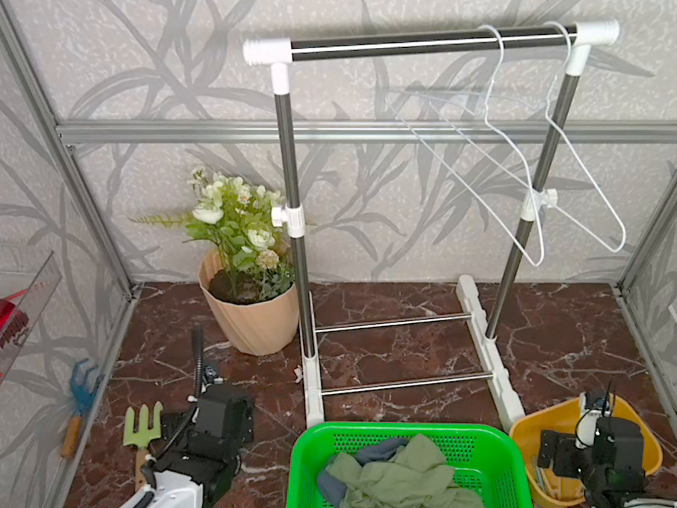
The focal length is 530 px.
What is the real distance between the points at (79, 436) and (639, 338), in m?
1.193
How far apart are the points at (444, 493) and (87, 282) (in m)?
0.853
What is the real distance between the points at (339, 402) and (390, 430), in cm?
17.7
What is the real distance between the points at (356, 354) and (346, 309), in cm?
12.7
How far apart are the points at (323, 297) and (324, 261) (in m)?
0.089
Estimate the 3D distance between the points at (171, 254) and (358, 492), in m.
0.710
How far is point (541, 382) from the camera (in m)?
1.062
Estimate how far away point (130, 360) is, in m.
1.093
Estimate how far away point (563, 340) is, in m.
1.130
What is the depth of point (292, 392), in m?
1.044
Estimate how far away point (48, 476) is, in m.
0.968
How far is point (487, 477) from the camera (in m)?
0.919
